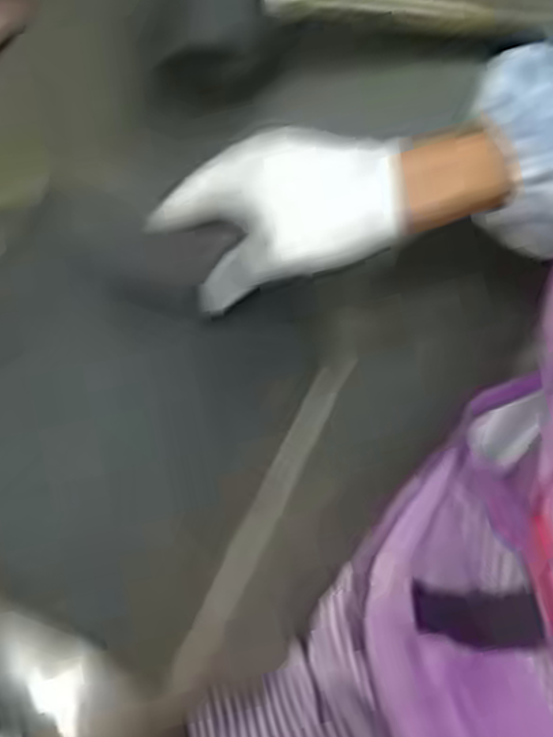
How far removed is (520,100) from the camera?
463 mm

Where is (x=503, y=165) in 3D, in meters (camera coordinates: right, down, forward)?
(0.101, -0.091, 0.468)

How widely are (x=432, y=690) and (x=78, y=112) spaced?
343 mm

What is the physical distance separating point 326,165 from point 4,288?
0.656ft

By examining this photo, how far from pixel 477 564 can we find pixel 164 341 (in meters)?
0.229

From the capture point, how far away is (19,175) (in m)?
0.566

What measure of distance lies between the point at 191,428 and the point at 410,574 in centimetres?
16.6

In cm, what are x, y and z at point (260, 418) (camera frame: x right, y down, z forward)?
(-1.0, 2.9, 63.5)

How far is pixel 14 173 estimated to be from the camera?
56.6 centimetres

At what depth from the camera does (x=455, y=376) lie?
2.886 ft

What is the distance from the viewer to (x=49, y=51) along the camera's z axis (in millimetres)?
536

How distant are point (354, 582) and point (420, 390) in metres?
0.323

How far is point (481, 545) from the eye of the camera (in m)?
0.486

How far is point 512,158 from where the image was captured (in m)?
0.465

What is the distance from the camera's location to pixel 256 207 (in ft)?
1.571

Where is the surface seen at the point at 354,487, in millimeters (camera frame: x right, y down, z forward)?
(63, 96, 877)

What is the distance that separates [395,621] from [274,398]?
0.164 m

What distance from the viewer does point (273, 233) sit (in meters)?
0.475
